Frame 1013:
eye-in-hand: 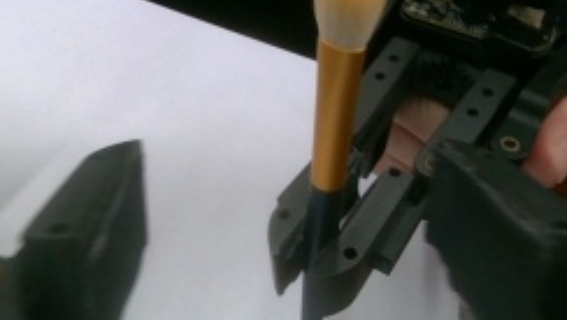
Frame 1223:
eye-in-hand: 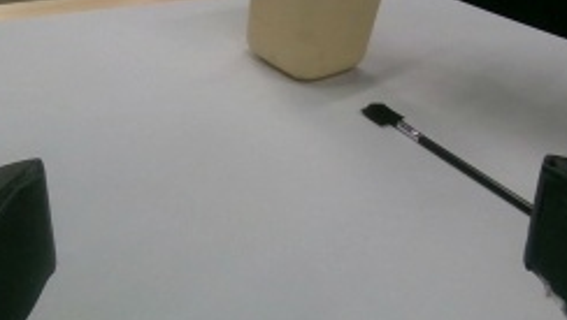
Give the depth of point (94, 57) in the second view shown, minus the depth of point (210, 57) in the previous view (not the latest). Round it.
-0.08 meters

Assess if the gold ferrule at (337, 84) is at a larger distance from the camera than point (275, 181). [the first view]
No

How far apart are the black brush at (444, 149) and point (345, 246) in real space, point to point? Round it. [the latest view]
Approx. 0.13 meters

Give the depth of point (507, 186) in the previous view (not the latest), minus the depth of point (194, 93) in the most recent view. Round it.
-0.28 meters

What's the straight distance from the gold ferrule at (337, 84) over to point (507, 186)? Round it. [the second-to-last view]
Approx. 0.03 meters

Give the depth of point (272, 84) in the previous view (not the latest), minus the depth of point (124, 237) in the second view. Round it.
0.22 meters

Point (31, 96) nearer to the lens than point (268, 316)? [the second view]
No

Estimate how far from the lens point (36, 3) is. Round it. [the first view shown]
Approx. 0.46 meters

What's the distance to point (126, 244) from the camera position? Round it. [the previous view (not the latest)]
Approx. 0.08 meters

